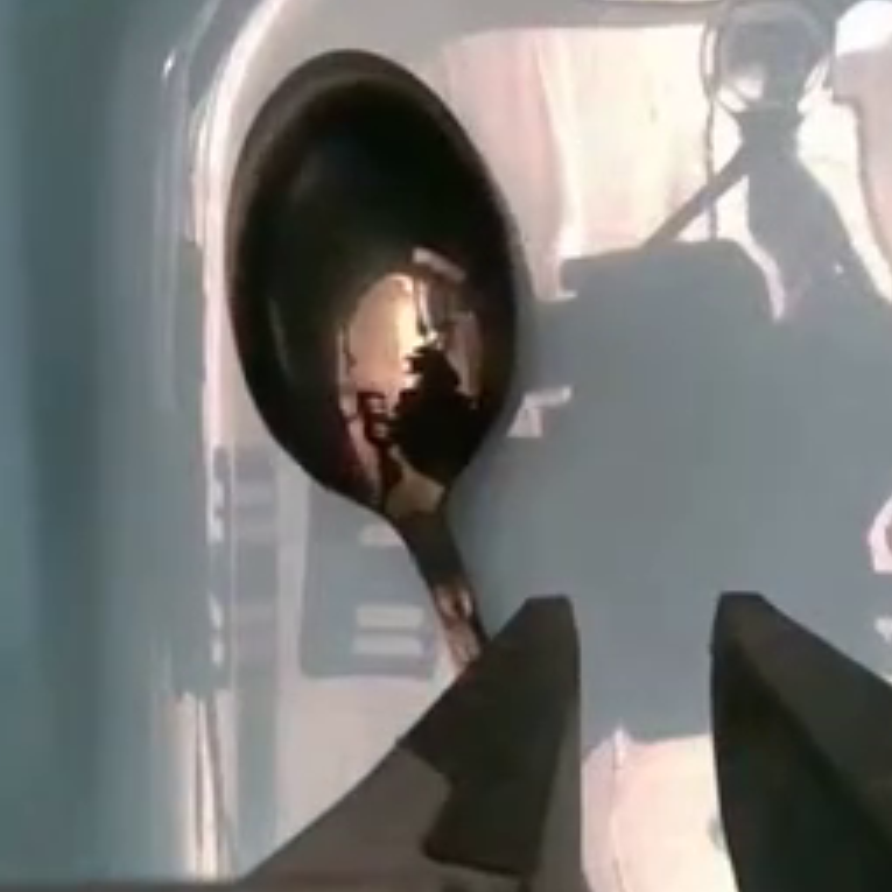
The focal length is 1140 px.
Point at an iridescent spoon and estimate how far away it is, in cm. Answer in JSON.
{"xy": [372, 253], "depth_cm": 13.0}
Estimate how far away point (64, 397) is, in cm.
12.6
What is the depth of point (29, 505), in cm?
11.9
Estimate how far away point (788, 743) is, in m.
0.081
